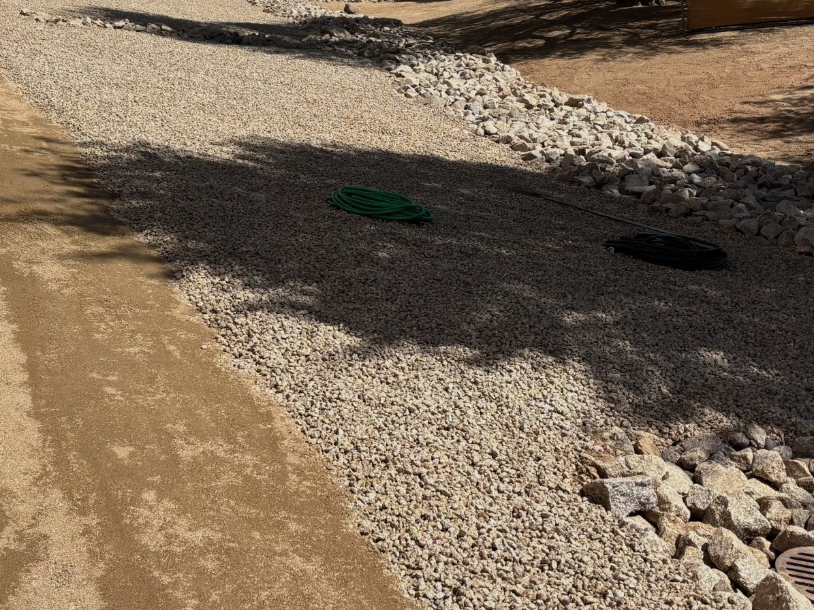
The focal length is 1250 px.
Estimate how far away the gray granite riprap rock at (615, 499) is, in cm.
533.6
